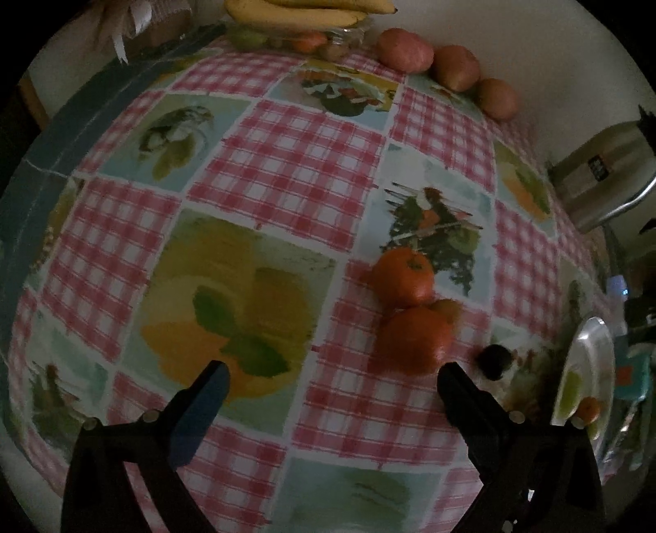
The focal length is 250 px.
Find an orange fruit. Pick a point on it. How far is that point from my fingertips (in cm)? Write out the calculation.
Where the fingertips would meet: at (331, 354), depth ≈ 13.1 cm
Orange fruit: at (402, 276), depth ≈ 13.3 cm
Forward = object depth − fingertip depth = 13.3 − 13.1 = 0.2 cm
Right of the fingertips ≈ 3.8 cm
Down from the fingertips ≈ -4.1 cm
Straight-line distance = √(forward² + right² + down²) = √(0.2² + 3.8² + (-4.1)²) = 5.6 cm
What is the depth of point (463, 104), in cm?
24.7
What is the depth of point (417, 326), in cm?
12.5
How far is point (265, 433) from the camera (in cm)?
12.7
